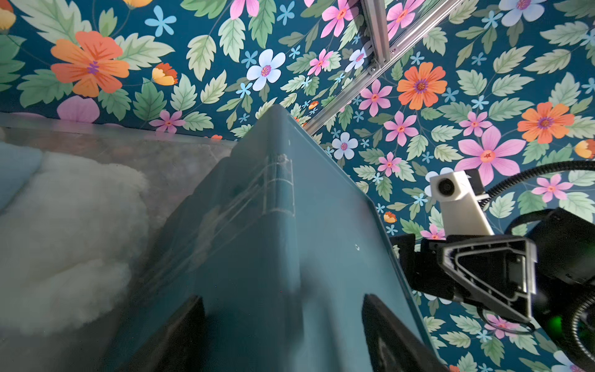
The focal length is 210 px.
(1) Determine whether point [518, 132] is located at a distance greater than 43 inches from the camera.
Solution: no
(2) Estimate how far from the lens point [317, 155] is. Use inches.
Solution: roughly 7.7 inches
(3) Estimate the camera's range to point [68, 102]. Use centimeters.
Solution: roughly 27.1 centimeters
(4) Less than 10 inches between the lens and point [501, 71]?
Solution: no
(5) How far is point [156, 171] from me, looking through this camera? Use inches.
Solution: roughly 12.9 inches
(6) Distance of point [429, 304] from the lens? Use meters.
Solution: roughly 0.654 meters
